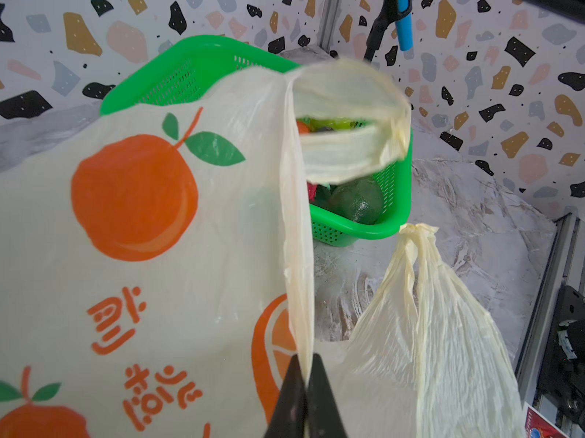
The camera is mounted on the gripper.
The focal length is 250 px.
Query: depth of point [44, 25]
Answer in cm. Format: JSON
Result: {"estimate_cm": 36.8}
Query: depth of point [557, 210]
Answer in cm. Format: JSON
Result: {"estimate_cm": 51.7}
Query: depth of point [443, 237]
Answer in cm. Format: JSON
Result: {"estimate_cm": 40.3}
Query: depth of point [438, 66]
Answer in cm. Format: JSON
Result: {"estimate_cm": 56.7}
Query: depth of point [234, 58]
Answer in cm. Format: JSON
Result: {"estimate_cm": 42.6}
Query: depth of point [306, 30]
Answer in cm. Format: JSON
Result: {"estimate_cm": 67.7}
